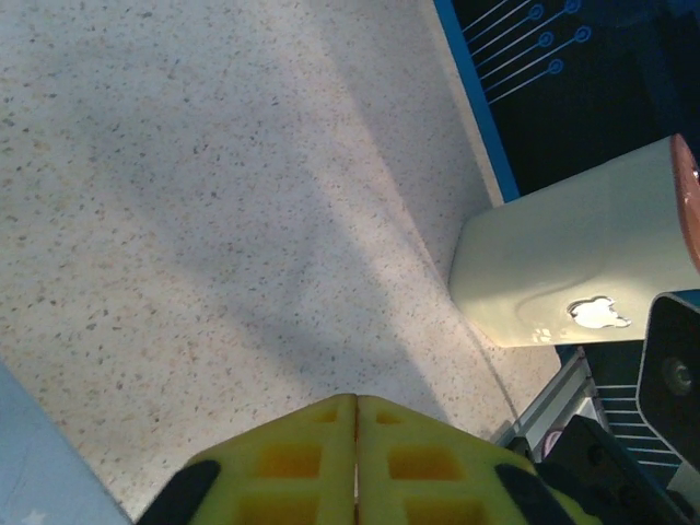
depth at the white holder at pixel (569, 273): 34.5 cm
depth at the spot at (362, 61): 42.7 cm
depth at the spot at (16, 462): 13.4 cm
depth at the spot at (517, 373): 47.8 cm
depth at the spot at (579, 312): 36.4 cm
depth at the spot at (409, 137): 44.9 cm
